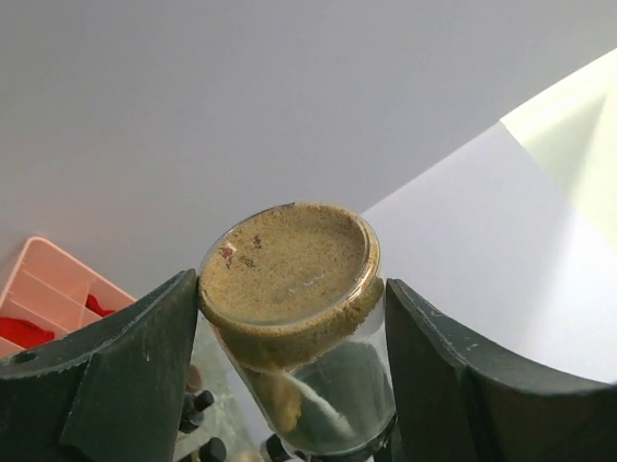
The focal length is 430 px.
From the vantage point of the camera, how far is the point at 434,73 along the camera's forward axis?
76.3 centimetres

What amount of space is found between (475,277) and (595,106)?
0.499m

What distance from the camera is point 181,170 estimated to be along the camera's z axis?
66.4 cm

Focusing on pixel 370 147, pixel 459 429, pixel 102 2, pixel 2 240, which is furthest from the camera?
pixel 370 147

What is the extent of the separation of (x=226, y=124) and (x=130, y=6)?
214 millimetres

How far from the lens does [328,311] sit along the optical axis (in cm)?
12.6

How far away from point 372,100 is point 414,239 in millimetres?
376

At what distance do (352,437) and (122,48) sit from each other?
0.475 meters

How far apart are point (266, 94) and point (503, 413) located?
619mm

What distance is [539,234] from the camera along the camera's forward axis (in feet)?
2.988

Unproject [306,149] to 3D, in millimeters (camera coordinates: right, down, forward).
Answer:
(-4, -145, 763)

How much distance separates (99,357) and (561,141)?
1.121 metres

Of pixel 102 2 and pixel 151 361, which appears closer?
pixel 151 361

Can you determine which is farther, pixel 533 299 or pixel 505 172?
pixel 505 172

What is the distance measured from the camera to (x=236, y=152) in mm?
690

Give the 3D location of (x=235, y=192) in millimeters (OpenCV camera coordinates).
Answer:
(-131, -69, 767)

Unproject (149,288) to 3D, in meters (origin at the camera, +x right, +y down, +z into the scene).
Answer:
(-0.326, 0.118, 0.881)

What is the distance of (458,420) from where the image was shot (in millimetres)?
72

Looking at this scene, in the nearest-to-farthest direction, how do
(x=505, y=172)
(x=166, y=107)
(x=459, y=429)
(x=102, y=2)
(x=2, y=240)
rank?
(x=459, y=429)
(x=102, y=2)
(x=166, y=107)
(x=2, y=240)
(x=505, y=172)

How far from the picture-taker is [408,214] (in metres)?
1.016

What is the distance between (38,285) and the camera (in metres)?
0.612

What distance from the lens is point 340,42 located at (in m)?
0.612

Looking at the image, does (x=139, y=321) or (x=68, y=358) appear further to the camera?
(x=139, y=321)
